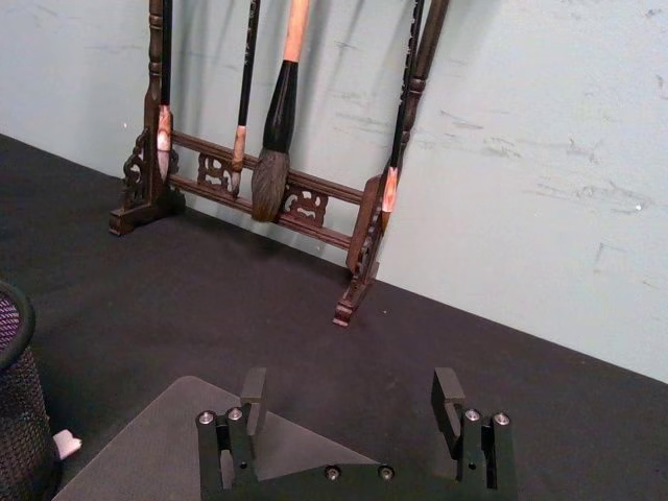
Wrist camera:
Measured from the camera, the farther of the surface at [158, 335] and the surface at [257, 104] is the surface at [257, 104].
In camera coordinates, the surface at [61, 161] has a depth of 0.564 m.
Comparing the surface at [153, 411] and the surface at [618, 347], the smaller distance from the camera belongs to the surface at [153, 411].
